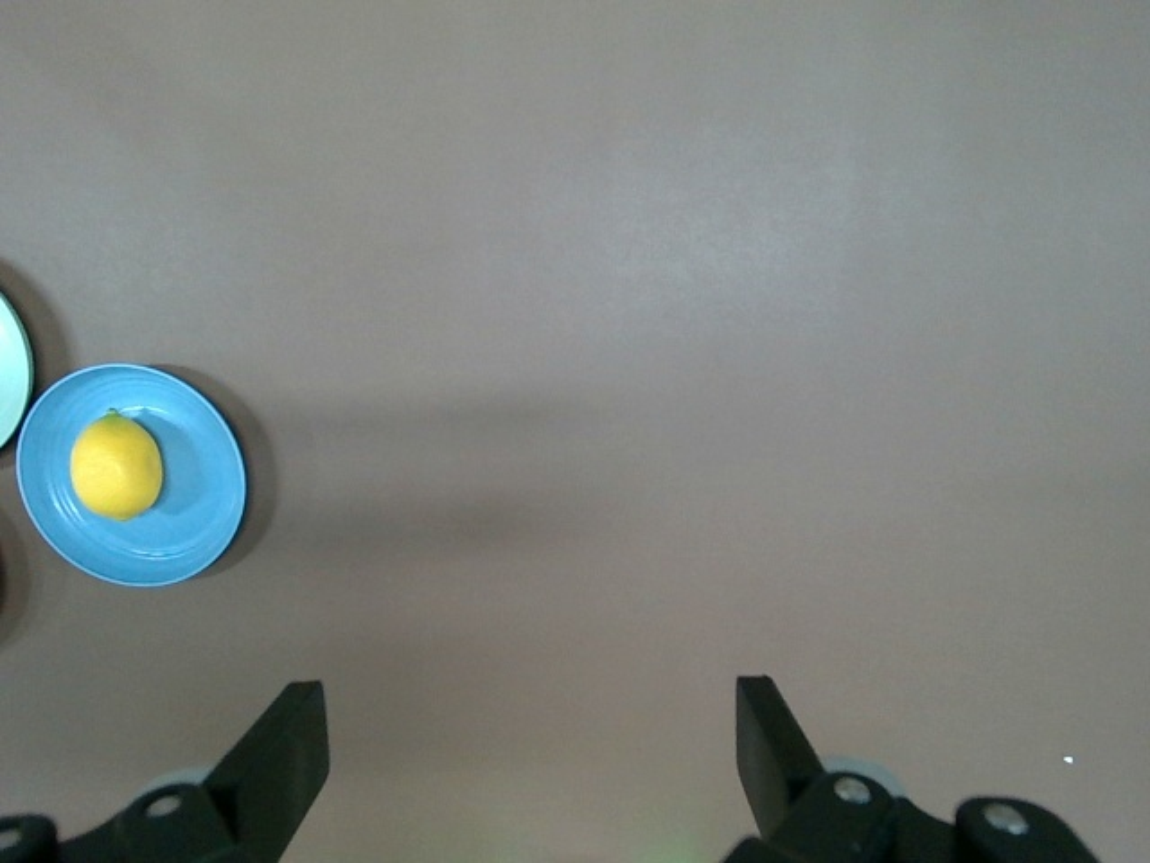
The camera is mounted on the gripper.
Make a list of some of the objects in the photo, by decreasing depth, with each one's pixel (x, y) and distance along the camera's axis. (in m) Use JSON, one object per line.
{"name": "blue plate", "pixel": [200, 509], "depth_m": 0.616}
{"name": "yellow lemon", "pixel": [115, 466], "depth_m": 0.560}

